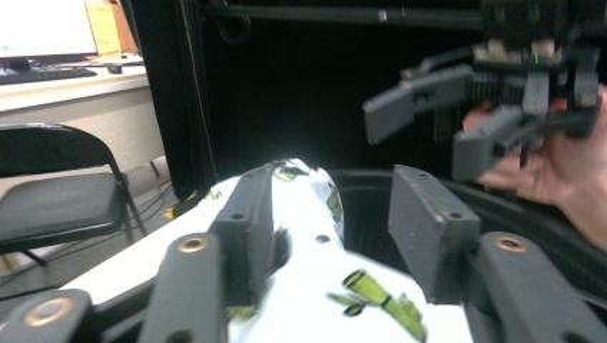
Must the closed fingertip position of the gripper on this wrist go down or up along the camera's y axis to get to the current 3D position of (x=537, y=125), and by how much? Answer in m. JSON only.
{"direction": "up", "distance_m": 0.031}

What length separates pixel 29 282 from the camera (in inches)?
51.20

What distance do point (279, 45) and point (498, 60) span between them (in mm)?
1262

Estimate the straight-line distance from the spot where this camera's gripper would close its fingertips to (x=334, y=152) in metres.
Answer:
1.326

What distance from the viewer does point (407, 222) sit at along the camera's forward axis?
9.3 centimetres

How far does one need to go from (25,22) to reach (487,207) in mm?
1813

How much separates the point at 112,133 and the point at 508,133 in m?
1.699

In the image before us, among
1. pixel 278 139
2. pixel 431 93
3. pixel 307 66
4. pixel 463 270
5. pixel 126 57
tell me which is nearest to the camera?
pixel 463 270

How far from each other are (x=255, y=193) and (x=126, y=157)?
1760mm

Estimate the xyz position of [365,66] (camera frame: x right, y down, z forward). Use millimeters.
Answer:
(236, -404, 1190)

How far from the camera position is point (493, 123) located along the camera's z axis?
15.0cm

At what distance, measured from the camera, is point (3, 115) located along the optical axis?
1132 millimetres

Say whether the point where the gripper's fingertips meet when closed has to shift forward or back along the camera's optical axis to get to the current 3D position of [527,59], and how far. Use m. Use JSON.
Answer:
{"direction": "forward", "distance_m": 0.077}

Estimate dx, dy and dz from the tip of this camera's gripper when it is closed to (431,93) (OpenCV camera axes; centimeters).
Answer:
(7.7, -6.0, 9.6)

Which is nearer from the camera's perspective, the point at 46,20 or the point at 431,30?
the point at 431,30

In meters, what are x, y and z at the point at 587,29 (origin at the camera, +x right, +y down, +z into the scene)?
(0.171, -0.086, 0.187)

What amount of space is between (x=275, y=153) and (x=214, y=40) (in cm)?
61.2

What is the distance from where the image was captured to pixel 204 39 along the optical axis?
1438 millimetres

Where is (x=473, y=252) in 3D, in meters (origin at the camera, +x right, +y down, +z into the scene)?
(0.041, 0.019, 0.074)

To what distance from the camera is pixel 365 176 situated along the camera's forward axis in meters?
0.275

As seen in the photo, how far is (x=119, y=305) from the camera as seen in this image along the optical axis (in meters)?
0.061

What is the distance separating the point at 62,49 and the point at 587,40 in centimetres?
187.1

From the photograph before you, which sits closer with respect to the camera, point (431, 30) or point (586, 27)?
point (586, 27)

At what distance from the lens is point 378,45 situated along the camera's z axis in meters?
1.133

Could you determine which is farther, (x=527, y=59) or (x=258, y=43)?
(x=258, y=43)

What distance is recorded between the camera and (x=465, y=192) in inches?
10.06

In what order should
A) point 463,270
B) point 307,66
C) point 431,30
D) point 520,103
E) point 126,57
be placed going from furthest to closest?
1. point 126,57
2. point 307,66
3. point 431,30
4. point 520,103
5. point 463,270
